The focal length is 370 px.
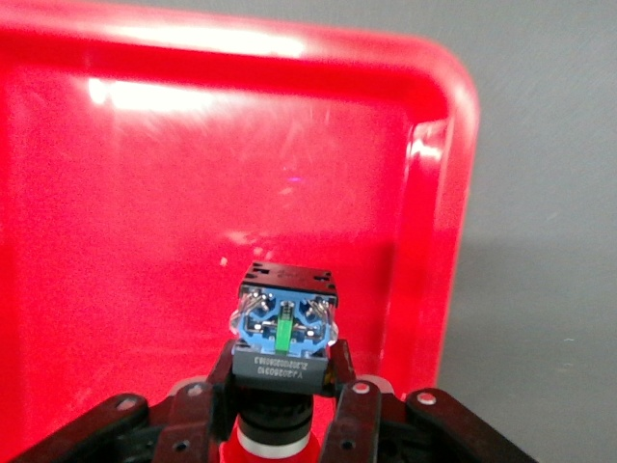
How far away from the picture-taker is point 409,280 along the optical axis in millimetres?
210

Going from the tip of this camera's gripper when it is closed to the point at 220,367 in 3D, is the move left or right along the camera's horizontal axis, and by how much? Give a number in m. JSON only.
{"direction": "left", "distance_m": 0.023}

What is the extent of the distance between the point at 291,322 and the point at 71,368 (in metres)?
0.174

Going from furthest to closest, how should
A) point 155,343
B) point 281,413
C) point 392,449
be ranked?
point 155,343 > point 281,413 > point 392,449

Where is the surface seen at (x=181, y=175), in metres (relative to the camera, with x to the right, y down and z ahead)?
(-0.072, -0.033, 0.206)

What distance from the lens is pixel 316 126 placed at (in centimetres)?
20.3

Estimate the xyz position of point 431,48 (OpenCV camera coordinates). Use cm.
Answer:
(5.5, -8.6, 17.1)

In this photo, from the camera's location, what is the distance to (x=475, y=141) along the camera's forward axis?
20.9cm

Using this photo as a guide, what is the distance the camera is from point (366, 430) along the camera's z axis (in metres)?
0.090

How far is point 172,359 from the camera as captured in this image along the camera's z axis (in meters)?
0.225

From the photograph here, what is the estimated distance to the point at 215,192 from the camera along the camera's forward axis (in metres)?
0.208

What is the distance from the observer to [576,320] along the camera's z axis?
0.229 metres

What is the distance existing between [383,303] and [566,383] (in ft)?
0.434

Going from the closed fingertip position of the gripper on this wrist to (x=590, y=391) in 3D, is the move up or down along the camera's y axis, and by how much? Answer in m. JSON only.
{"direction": "down", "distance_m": 0.037}

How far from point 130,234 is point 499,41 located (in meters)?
0.230

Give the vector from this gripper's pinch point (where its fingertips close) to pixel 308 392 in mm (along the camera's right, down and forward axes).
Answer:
(9, -7, -33)

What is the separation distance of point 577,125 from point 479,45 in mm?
72

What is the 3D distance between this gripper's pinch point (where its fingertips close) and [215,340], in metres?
0.076

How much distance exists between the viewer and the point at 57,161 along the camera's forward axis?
20.3cm

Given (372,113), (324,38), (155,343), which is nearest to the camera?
(324,38)

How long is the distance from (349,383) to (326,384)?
0.61 inches

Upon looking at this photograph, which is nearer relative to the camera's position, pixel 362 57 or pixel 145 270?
pixel 362 57

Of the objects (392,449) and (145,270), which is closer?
(392,449)

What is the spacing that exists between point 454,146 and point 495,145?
0.138 feet

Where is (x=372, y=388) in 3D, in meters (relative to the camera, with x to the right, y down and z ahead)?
(0.019, 0.048, 0.117)

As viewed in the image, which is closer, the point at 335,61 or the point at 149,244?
the point at 335,61

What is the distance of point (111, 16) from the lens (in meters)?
0.169
